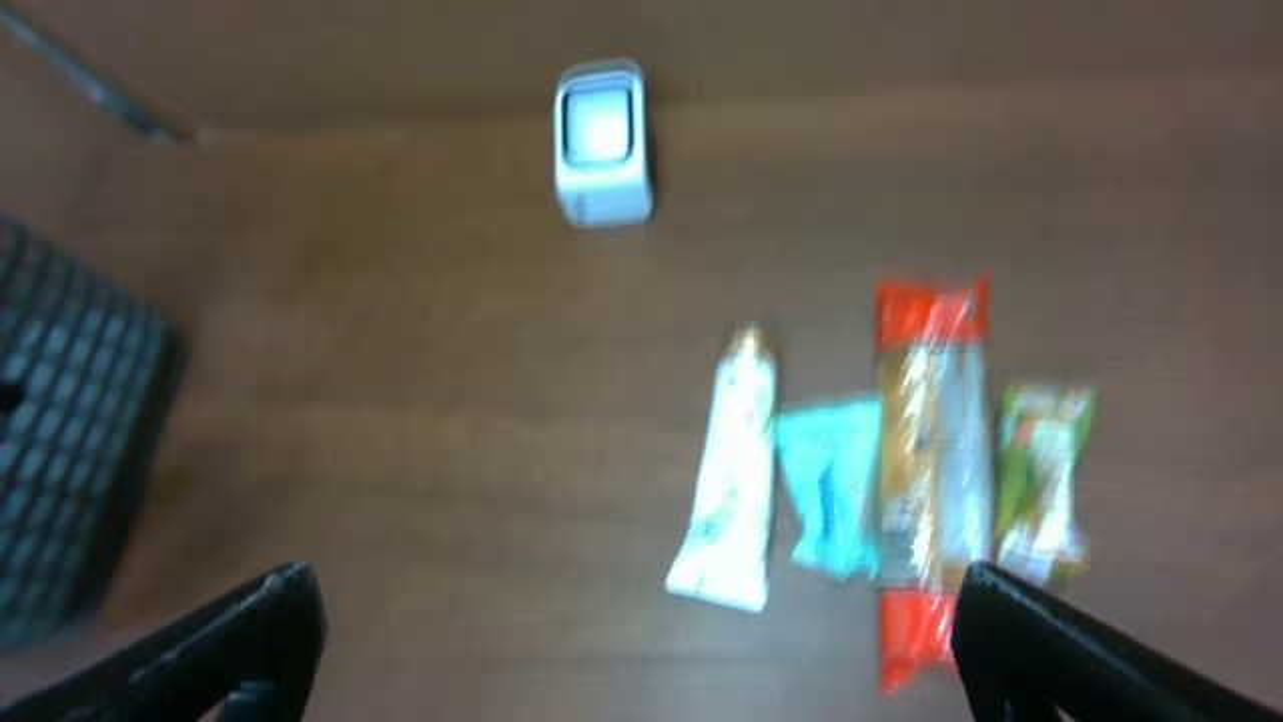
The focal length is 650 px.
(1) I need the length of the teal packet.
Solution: 12.9 cm
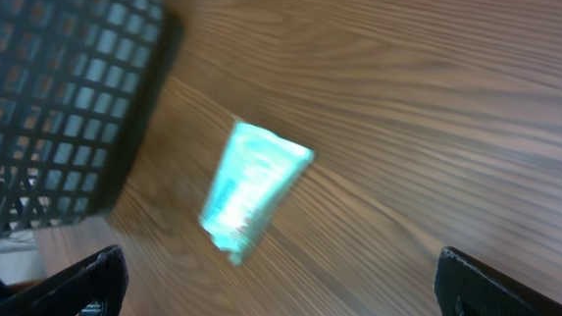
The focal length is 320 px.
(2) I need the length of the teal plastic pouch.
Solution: 11.0 cm
